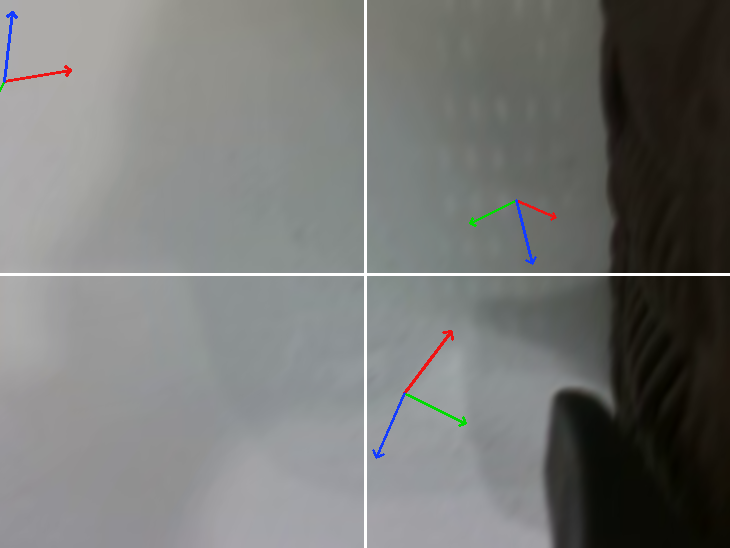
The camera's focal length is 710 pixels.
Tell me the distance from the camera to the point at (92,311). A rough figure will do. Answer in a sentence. The camera depth at the point at (92,311) is 172 millimeters.
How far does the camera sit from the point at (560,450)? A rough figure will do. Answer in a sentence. The distance from the camera to the point at (560,450) is 116 millimeters.
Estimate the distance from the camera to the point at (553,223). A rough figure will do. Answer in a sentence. The estimated depth of the point at (553,223) from the camera is 172 millimeters.
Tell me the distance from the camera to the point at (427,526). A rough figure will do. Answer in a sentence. The range from the camera to the point at (427,526) is 212 millimeters.
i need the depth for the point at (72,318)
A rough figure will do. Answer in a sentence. The distance from the camera to the point at (72,318) is 173 millimeters.
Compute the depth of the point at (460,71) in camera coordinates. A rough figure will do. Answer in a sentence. The depth of the point at (460,71) is 154 millimeters.
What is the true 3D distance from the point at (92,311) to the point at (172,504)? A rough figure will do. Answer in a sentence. The distance of the point at (92,311) from the point at (172,504) is about 63 millimeters.
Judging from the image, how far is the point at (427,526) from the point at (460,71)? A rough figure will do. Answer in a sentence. From the point at (427,526) to the point at (460,71) it is 133 millimeters.
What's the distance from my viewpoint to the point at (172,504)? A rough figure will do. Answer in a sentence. From the viewpoint of this photo, the point at (172,504) is 200 millimeters away.
